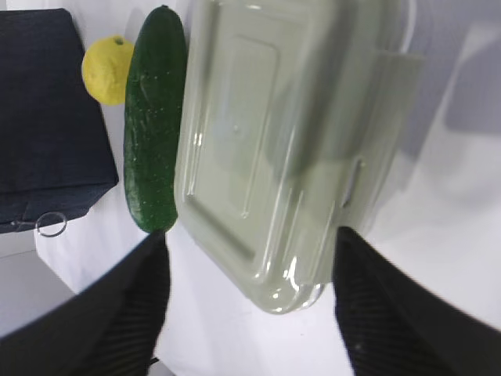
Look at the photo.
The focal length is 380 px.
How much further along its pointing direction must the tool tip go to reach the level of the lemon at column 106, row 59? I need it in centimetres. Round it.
About 24 centimetres.

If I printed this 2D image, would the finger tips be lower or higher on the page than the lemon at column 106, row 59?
Lower.

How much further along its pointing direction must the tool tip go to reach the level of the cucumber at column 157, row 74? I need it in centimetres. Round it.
About 18 centimetres.

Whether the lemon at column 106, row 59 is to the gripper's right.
No.

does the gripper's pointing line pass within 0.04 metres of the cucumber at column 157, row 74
No.

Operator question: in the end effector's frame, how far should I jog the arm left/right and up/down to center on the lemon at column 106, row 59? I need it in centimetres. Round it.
11 centimetres to the left; 3 centimetres up.

